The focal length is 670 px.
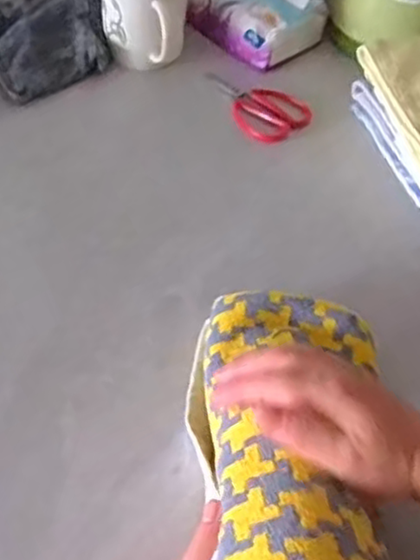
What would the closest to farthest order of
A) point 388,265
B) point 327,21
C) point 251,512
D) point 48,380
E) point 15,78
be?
point 251,512
point 48,380
point 388,265
point 15,78
point 327,21

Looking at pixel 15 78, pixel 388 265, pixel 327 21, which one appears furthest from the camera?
pixel 327 21

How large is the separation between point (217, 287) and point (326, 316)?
0.11 metres

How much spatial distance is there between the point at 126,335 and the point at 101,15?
37.4 centimetres

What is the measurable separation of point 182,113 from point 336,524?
18.27 inches

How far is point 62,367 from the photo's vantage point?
1.600 feet

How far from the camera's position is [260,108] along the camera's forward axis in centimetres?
69.9

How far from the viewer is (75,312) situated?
0.52 m

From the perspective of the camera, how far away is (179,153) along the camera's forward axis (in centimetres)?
66.3

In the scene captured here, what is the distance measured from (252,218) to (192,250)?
0.07 meters

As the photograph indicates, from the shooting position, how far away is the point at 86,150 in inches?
25.66

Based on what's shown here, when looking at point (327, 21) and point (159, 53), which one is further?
point (327, 21)

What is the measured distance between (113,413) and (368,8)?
0.50 metres

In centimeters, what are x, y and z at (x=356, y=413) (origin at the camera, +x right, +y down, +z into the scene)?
(7.9, 7.4, 37.7)

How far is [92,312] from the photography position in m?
0.52

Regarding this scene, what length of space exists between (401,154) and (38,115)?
346 millimetres

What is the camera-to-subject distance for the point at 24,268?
53.3 centimetres

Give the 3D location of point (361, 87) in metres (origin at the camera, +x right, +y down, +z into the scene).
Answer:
(0.149, -0.191, 0.723)

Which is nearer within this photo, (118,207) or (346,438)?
(346,438)

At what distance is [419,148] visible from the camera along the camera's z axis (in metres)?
0.61

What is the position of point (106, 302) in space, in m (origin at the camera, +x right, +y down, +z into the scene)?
(-0.083, 0.019, 0.532)

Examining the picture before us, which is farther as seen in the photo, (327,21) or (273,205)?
(327,21)

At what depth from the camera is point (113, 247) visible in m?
0.57
